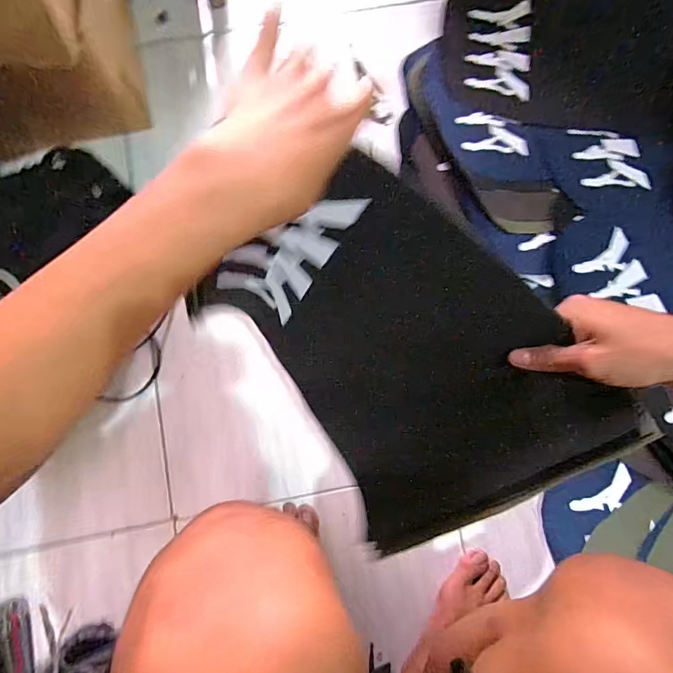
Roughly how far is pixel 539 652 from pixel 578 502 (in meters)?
0.466

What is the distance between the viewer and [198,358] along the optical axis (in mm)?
631

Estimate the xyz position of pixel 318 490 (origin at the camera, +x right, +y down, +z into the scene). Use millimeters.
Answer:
(-27, 228, 589)

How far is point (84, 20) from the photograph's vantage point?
0.532 m

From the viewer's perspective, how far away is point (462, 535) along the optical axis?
579 mm

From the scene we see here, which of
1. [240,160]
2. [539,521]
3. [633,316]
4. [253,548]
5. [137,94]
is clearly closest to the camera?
[253,548]

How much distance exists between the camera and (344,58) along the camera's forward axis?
76.2 cm

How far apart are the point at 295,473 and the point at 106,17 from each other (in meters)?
0.666

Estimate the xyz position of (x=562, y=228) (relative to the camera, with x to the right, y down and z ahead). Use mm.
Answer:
(357, -166, 669)

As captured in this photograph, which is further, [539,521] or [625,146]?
[625,146]

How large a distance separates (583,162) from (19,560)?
104.8cm

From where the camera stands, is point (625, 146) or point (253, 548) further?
point (625, 146)

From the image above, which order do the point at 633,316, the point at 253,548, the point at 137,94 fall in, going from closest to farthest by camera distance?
the point at 253,548 < the point at 633,316 < the point at 137,94

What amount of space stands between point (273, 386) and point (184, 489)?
195 mm

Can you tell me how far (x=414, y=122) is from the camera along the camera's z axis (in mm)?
716

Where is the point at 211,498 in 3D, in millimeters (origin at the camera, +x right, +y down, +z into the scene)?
(-182, 238, 583)

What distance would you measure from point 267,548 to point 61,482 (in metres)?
0.546

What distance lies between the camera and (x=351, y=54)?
764 mm

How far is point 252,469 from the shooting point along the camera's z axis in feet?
1.956

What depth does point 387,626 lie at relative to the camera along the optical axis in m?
0.539

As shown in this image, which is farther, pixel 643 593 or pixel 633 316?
pixel 633 316

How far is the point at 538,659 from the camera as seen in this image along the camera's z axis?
194 millimetres

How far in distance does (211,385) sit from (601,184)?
0.694m
